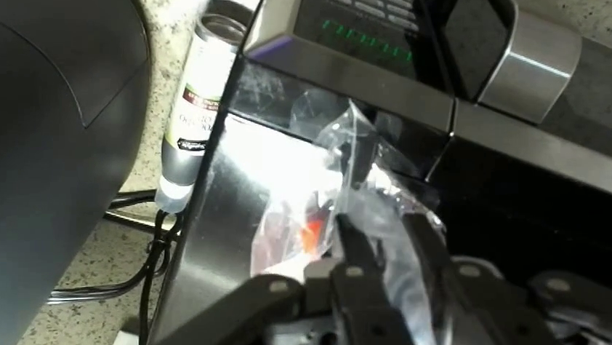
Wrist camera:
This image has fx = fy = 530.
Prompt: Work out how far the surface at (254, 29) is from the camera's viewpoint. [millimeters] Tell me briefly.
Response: 229 mm from the camera.

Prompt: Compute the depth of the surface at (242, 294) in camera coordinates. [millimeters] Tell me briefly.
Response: I'd estimate 116 mm.

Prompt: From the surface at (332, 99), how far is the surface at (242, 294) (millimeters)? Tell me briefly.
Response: They're about 113 mm apart.

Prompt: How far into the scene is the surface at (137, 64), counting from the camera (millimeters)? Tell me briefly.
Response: Depth: 449 mm.

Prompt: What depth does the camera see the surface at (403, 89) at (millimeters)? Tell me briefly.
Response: The camera is 222 mm from the surface at (403, 89).

